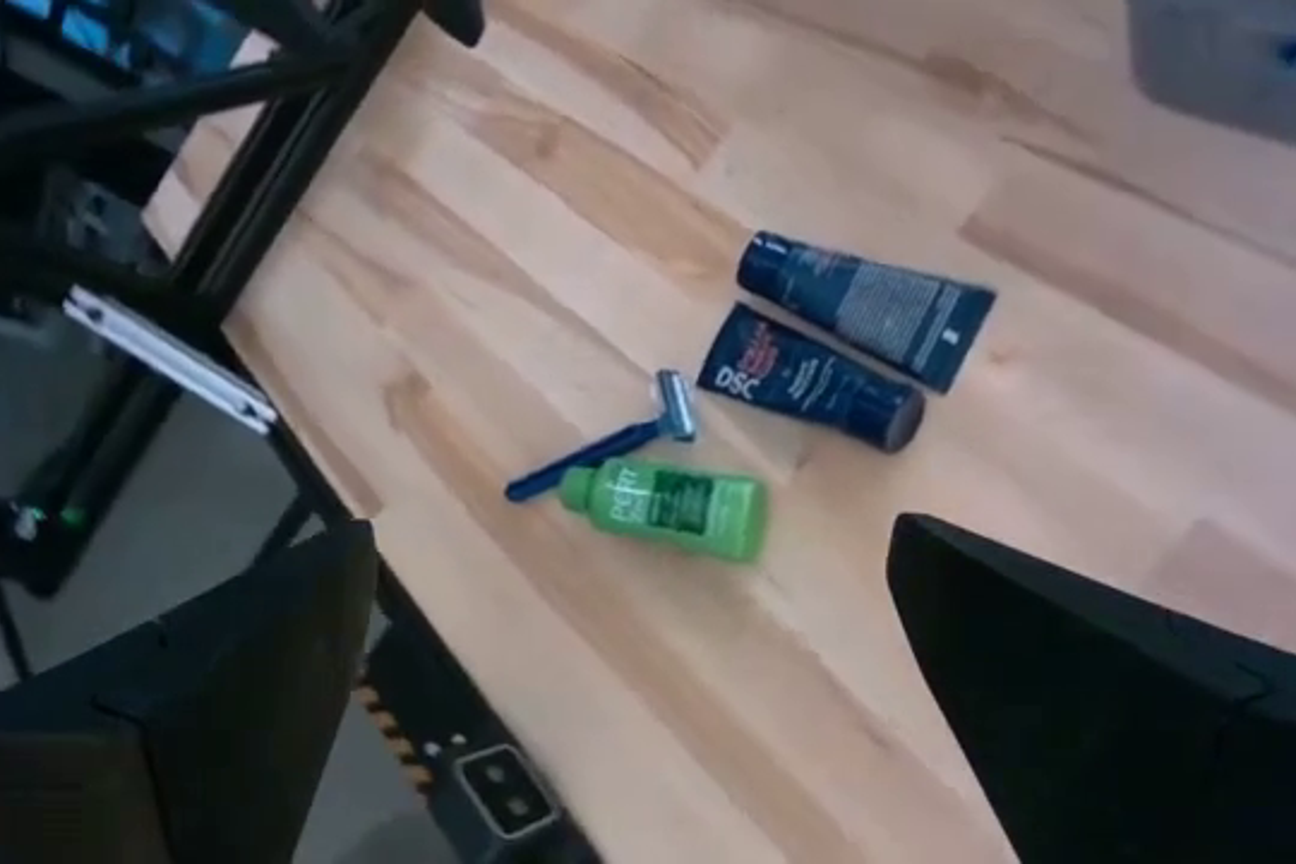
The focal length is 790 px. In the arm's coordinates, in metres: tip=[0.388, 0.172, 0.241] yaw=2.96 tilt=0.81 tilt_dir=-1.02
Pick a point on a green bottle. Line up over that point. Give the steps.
Green bottle: at (654, 502)
Going straight down, the gripper lands at: (963, 584)
Gap right in the image ≈ -0.119 m
Gap up in the image ≈ 0.036 m
Image right, in the arm's axes = (cos(yaw), sin(yaw)) = (cos(2.96), sin(2.96)) = (-0.984, 0.181)
Image up, in the arm's axes = (-sin(yaw), cos(yaw)) = (-0.181, -0.984)
Move = gap right · image right + gap up · image up = -0.119 · (-0.984, 0.181) + 0.036 · (-0.181, -0.984) = (0.111, -0.057) m
Goal = tip + move = (0.388, 0.172) + (0.111, -0.057) = (0.499, 0.115) m
Length of the move = √(0.111² + (-0.057)²) = 0.125 m
Lined up before moving (within 0.02 m)? 0.125 ≥ 0.02, so no
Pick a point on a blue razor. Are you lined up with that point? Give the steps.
Blue razor: at (673, 428)
Going straight down, the gripper lands at: (963, 584)
Gap right in the image ≈ -0.114 m
Gap up in the image ≈ 0.072 m
Image right, in the arm's axes = (cos(yaw), sin(yaw)) = (cos(2.96), sin(2.96)) = (-0.984, 0.181)
Image up, in the arm's axes = (-sin(yaw), cos(yaw)) = (-0.181, -0.984)
Move = gap right · image right + gap up · image up = -0.114 · (-0.984, 0.181) + 0.072 · (-0.181, -0.984) = (0.099, -0.091) m
Goal = tip + move = (0.388, 0.172) + (0.099, -0.091) = (0.487, 0.081) m
Length of the move = √(0.099² + (-0.091)²) = 0.134 m
Lined up (within 0.02 m)? 0.134 ≥ 0.02, so no
